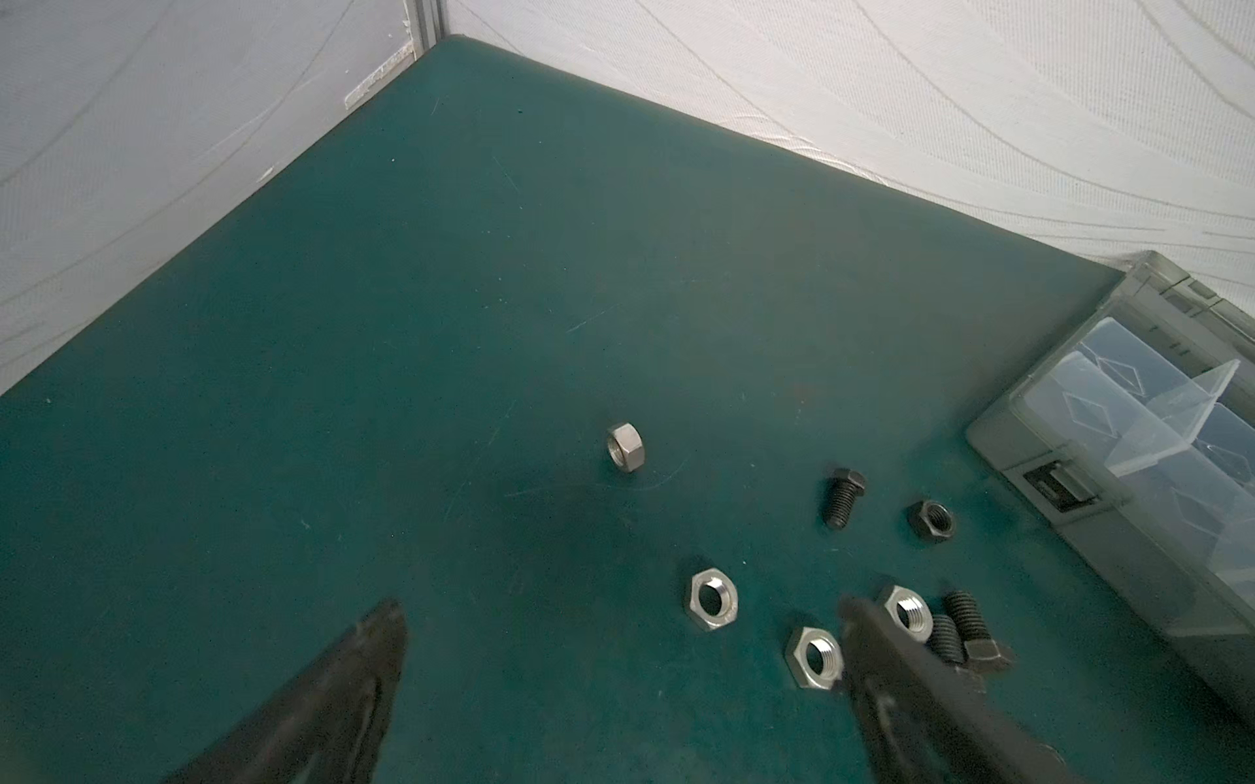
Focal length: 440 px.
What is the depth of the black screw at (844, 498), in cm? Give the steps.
Actual size ≈ 3.3 cm
Edge pixels: (837, 529), (851, 470)
Size in pixels = sqrt((851 - 837)^2 + (529 - 470)^2) = 61 px
Distance = focal length * actual size / size in pixels = 440 * 3.3 / 61 = 23.8 cm
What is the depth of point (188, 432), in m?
0.224
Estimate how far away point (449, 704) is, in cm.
18.4
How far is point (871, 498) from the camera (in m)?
0.268
